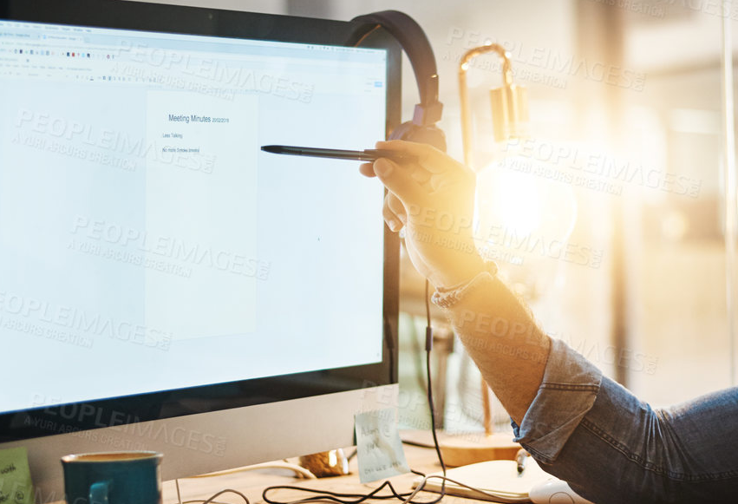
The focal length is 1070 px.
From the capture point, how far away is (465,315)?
125cm

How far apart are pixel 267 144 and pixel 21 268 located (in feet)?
1.01

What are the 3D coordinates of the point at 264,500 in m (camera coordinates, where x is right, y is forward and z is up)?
(-0.13, 1.36, -0.31)

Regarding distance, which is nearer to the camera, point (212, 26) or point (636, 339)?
point (212, 26)

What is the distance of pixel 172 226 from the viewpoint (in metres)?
1.17

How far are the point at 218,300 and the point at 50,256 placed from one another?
20 centimetres

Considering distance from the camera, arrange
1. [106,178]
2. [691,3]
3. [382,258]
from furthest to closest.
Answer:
[691,3]
[382,258]
[106,178]

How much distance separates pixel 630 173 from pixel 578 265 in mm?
235

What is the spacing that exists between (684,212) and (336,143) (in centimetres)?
106

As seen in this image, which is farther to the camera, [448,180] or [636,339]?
[636,339]

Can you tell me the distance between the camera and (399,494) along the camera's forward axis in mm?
1355

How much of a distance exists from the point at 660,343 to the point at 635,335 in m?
0.08

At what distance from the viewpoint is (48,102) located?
1.07m

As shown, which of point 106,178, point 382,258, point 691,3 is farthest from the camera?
point 691,3

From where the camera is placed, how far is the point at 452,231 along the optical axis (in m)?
1.27

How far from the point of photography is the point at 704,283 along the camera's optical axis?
81.3 inches

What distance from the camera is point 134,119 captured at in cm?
113

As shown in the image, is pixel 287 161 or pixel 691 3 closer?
pixel 287 161

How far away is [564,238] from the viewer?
177cm

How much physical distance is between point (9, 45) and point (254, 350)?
416 millimetres

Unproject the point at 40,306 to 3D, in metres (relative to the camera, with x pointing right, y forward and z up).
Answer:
(-0.31, 1.07, -0.05)

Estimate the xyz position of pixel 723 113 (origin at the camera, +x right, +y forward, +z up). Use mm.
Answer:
(674, 1978, 265)

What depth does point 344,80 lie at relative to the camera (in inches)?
51.7
